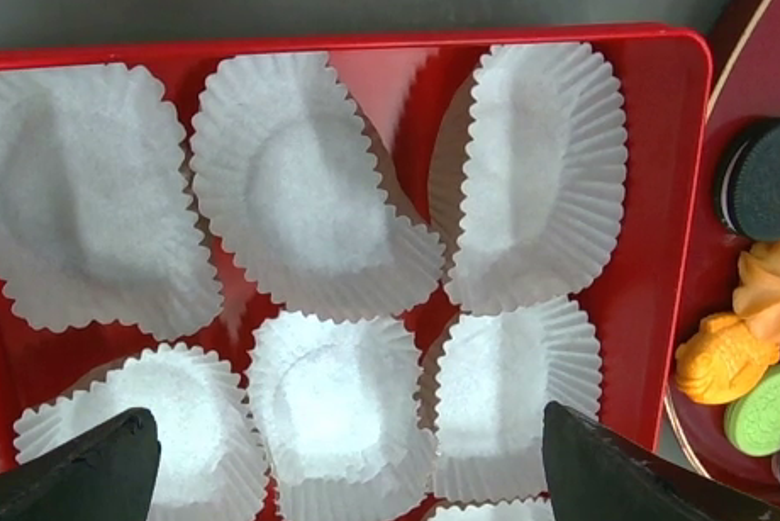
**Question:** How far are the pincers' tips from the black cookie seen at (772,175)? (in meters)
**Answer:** About 0.202 meters.

